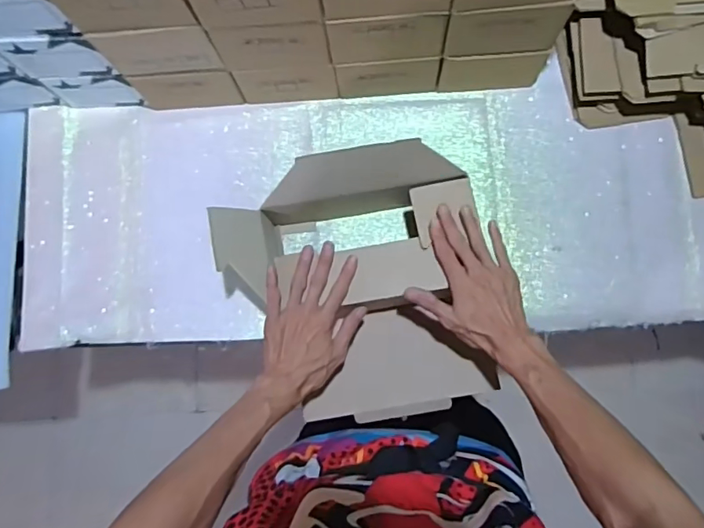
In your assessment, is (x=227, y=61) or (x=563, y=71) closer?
(x=227, y=61)

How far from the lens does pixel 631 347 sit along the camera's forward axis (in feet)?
4.802

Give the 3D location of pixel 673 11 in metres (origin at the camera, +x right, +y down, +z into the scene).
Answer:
(0.406, -0.318, 0.660)

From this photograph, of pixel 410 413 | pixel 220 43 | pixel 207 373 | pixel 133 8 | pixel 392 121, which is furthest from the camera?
pixel 207 373

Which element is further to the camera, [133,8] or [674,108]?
[674,108]

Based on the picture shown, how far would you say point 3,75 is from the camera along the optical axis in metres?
0.714

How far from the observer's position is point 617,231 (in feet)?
2.440

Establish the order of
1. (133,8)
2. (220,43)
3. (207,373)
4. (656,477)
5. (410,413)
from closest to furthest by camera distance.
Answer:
(656,477)
(133,8)
(220,43)
(410,413)
(207,373)

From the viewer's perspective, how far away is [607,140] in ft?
2.493

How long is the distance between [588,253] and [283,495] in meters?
0.530

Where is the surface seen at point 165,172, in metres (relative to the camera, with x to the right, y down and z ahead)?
(-0.282, -0.139, 0.798)

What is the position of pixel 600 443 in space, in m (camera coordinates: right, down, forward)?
(0.223, 0.161, 0.462)

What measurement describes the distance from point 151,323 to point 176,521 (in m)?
0.384

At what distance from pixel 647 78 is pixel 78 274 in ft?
2.741

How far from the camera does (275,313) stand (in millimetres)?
643

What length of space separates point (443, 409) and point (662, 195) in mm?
437

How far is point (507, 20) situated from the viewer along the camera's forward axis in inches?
24.42

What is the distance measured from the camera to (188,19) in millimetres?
585

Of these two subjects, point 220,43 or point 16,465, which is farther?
point 16,465

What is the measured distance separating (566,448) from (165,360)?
1.267 metres

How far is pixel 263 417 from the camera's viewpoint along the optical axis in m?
0.547

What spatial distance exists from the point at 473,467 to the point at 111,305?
54.1 centimetres

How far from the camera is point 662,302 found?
2.395ft
